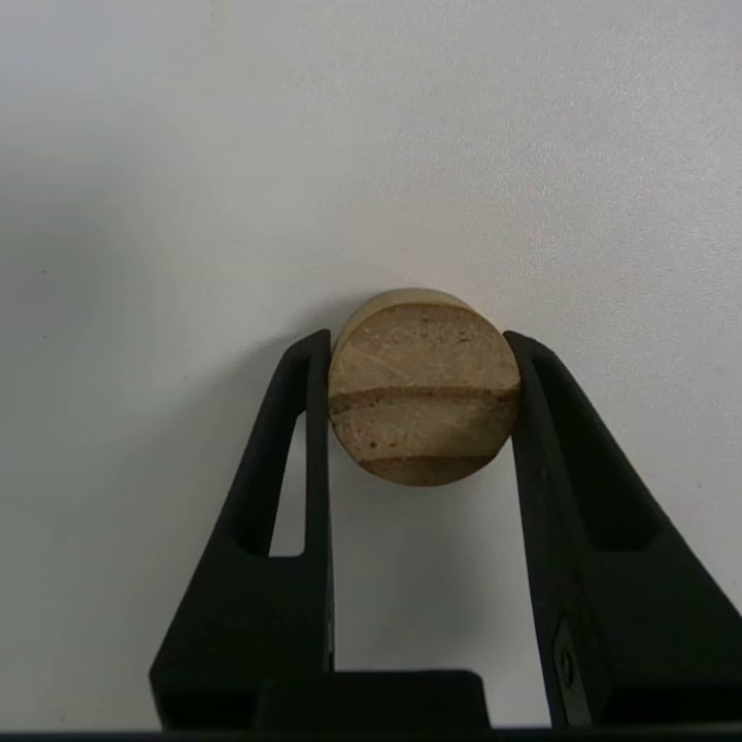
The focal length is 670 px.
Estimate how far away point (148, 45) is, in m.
0.118
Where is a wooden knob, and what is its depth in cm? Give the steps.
Position in the image: (425, 367)
Endpoints: (414, 484), (432, 291)
Span in the image = √((432 - 414)² + (484 - 291)²) = 194 px
Actual span ≈ 3.2 cm
Depth = focal length × actual span / span in the image = 670 × 3.2 / 194 = 11.1 cm
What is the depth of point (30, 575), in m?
0.142
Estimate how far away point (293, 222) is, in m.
0.124
